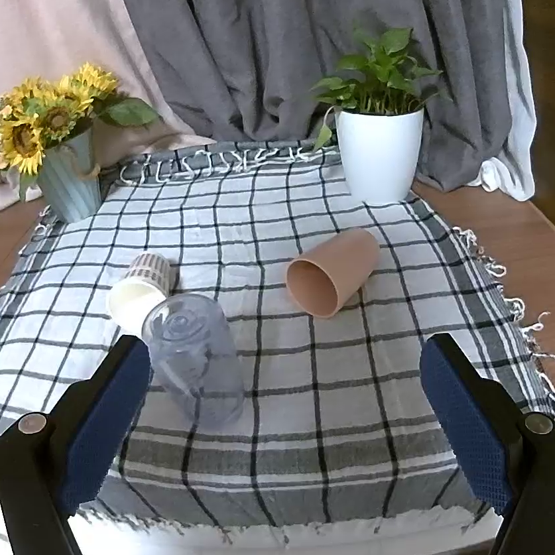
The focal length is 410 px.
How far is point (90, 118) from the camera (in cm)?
65.7
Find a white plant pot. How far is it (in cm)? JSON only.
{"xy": [379, 147], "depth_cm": 58.6}
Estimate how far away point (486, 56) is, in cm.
53.6
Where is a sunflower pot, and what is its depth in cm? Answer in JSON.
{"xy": [66, 180], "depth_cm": 65.0}
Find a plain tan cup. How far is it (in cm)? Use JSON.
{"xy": [346, 252], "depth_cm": 45.0}
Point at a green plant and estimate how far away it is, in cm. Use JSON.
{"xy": [379, 85], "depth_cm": 57.8}
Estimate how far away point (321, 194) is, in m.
0.69
